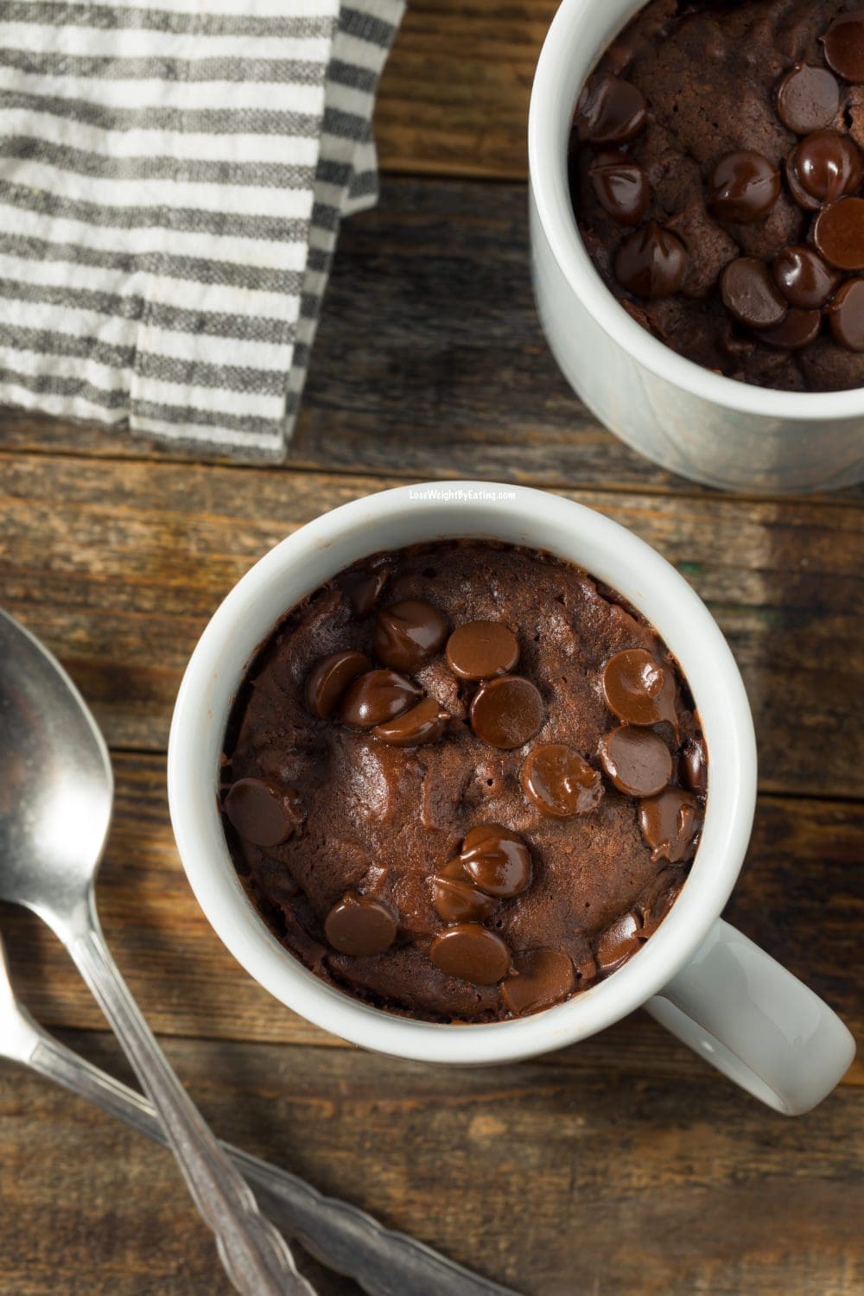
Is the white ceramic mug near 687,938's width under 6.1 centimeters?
No
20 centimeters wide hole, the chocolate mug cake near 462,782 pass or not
Yes
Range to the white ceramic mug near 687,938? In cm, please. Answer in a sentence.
The camera sees the white ceramic mug near 687,938 at a depth of 26.5 centimeters.
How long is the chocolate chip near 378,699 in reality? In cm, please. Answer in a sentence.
At its longest, the chocolate chip near 378,699 measures roughly 1.2 centimeters.
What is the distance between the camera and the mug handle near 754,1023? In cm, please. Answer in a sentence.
Measured from the camera, the mug handle near 754,1023 is 27.9 centimeters away.
